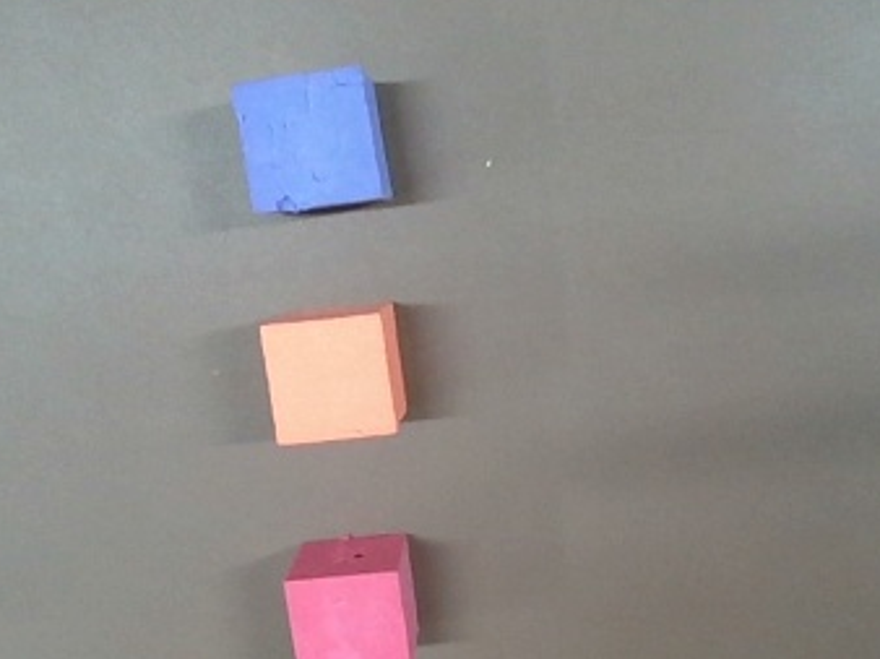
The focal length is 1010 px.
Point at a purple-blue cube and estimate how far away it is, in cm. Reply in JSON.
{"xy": [311, 136], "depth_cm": 46.4}
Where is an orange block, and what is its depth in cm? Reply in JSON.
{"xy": [334, 363], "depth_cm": 48.7}
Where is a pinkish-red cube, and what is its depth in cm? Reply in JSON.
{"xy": [352, 610], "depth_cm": 52.5}
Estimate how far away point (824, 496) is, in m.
0.576
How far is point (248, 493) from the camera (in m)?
0.567
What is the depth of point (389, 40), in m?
0.508
